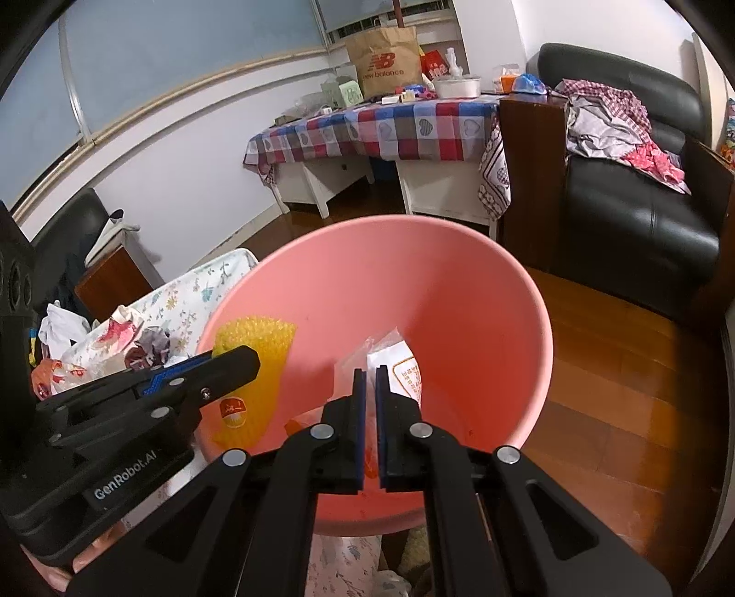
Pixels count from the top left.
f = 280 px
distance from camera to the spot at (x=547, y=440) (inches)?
In camera coordinates, the spot at (x=547, y=440) has a depth of 18.5 in.

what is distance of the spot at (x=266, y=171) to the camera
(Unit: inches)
The estimated depth of the spot at (x=266, y=171) from the camera is 54.5 in.

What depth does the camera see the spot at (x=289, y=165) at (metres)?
Along the camera's viewing axis, the spot at (x=289, y=165) is 1.284 m out.

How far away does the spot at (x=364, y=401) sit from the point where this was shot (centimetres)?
From the viewpoint of this photo, the spot at (x=364, y=401) is 9.6 cm away.

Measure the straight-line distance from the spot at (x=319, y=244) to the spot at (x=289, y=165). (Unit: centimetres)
The Euclidean distance from the spot at (x=319, y=244) to the spot at (x=289, y=165) measures 128.7 cm.

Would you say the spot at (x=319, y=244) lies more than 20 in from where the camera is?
No.

